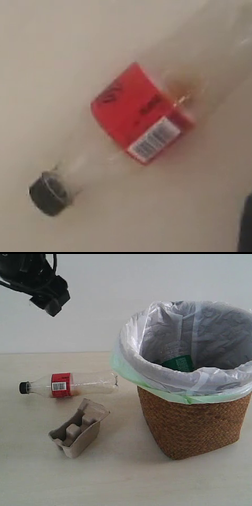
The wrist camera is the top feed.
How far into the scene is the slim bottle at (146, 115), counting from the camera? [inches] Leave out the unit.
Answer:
14.8
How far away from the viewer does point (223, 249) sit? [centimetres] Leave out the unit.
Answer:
39.9
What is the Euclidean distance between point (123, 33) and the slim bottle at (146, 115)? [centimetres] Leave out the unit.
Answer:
10.0
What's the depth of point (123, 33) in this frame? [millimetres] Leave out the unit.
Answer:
448
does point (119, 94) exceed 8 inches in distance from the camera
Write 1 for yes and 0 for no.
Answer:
1
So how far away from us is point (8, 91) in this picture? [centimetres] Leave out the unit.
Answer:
47.9
